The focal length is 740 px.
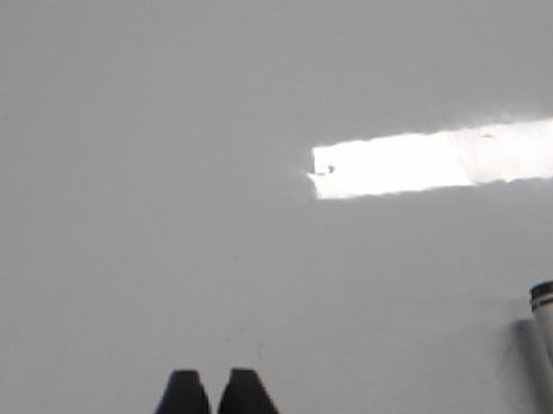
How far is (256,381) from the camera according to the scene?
0.106 meters

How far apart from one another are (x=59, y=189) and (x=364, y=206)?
0.141 m

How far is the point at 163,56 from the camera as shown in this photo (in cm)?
37.9

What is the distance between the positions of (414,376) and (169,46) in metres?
0.203

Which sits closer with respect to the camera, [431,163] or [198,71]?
[431,163]

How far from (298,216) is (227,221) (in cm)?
3.2

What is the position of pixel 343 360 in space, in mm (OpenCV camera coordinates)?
(26, 61, 299)

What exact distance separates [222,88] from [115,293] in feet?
0.384

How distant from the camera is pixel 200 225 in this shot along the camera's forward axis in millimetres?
331

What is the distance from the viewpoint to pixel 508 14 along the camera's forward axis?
1.245 feet

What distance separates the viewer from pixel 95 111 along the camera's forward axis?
0.364 meters

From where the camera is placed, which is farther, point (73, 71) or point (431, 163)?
point (73, 71)

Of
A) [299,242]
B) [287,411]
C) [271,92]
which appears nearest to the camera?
[287,411]

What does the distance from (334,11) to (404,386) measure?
19.4cm

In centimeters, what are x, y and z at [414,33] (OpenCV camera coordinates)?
(6.8, -8.5, 37.7)

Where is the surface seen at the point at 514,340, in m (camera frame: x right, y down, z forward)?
(0.092, 0.052, 0.302)

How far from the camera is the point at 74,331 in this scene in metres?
0.308

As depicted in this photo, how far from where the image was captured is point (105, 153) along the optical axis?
352mm

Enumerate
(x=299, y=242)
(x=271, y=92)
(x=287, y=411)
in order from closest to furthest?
1. (x=287, y=411)
2. (x=299, y=242)
3. (x=271, y=92)

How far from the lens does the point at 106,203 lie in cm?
33.9

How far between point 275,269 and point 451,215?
79 millimetres

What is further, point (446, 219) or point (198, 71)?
point (198, 71)

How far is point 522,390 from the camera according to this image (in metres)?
0.294
